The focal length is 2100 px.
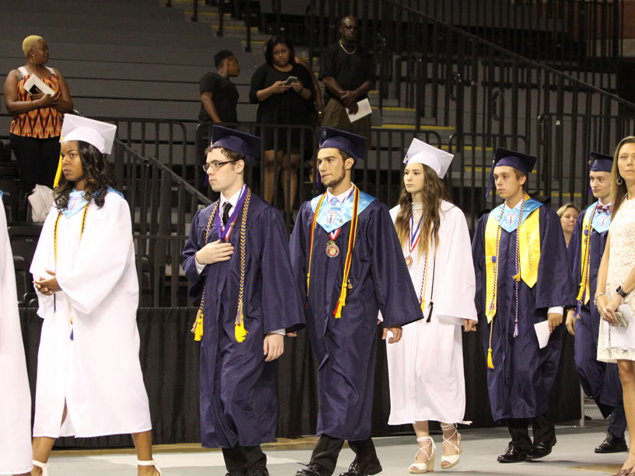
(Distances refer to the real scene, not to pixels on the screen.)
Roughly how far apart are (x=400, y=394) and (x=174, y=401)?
2176mm

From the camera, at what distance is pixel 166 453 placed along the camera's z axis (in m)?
14.5

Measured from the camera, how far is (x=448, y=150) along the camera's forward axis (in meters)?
21.1

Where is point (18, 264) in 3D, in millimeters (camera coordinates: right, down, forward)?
(-2468, 218, 17374)

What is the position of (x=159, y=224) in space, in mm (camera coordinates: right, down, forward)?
(-1403, -118, 18727)

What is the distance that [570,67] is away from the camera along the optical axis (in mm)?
29041

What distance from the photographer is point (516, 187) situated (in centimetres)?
1441

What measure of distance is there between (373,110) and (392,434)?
9.72 metres

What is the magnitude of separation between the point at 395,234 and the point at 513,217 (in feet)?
8.76

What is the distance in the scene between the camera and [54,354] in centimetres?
1077

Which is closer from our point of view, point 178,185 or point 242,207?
point 242,207

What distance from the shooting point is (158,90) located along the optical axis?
25211 mm

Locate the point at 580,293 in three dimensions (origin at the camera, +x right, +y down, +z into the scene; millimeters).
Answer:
(1885, 402, 15086)

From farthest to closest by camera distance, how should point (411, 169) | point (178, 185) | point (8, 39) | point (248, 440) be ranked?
point (8, 39) > point (178, 185) > point (411, 169) > point (248, 440)

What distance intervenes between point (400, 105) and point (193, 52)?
9.01ft

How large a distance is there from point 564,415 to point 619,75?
13265mm

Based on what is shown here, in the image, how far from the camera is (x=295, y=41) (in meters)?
29.0

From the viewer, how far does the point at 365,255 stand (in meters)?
11.6

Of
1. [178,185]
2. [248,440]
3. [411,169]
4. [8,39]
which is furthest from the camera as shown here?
[8,39]

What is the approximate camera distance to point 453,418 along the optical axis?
1326cm

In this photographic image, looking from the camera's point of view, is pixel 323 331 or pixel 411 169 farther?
pixel 411 169

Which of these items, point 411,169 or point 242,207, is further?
point 411,169

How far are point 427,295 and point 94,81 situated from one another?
12.3 meters
